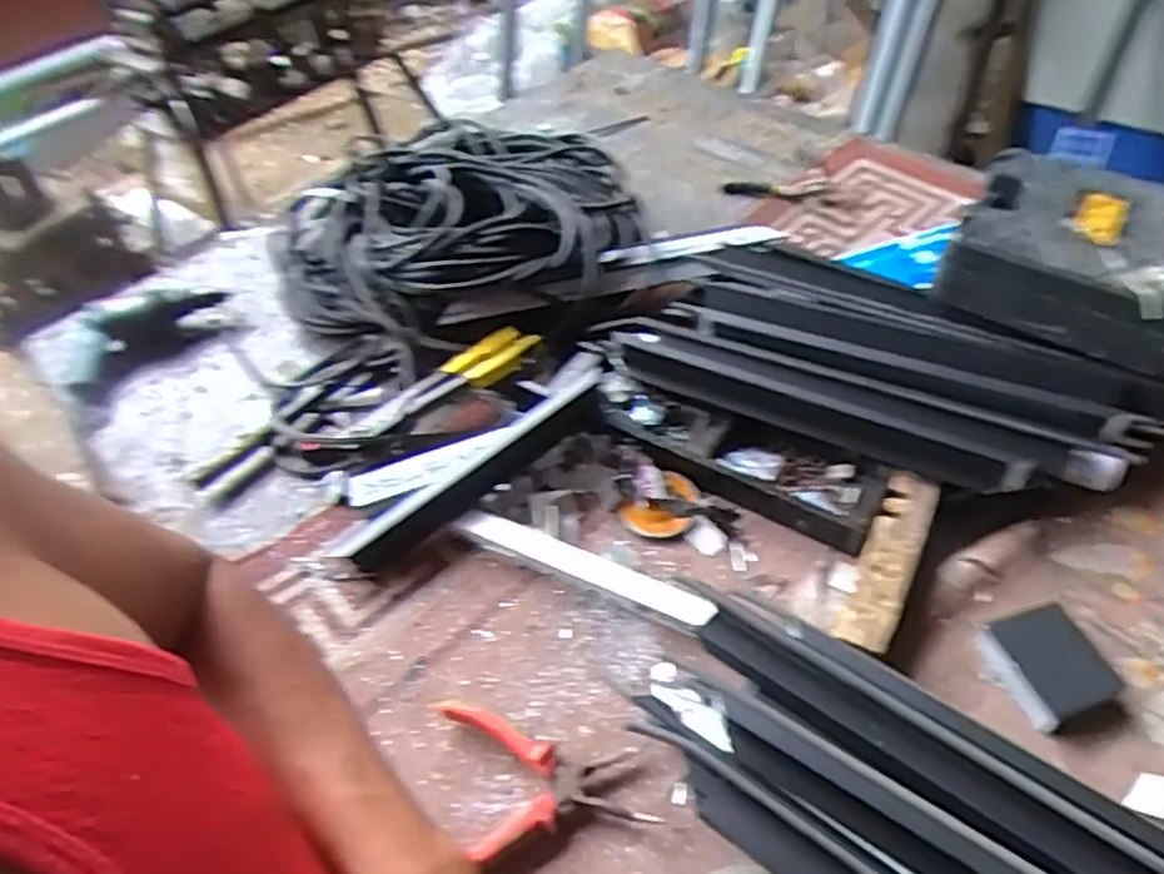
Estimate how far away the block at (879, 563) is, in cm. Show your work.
Edges: (922, 479), (855, 645)
Real size ≈ 16.8 cm
Size in pixels = √((922 - 855)² + (645 - 479)²) = 179 px
Focal length ≈ 780 px
Depth = focal length × real size / size in pixels = 780 × 16.8 / 179 = 73.2 cm
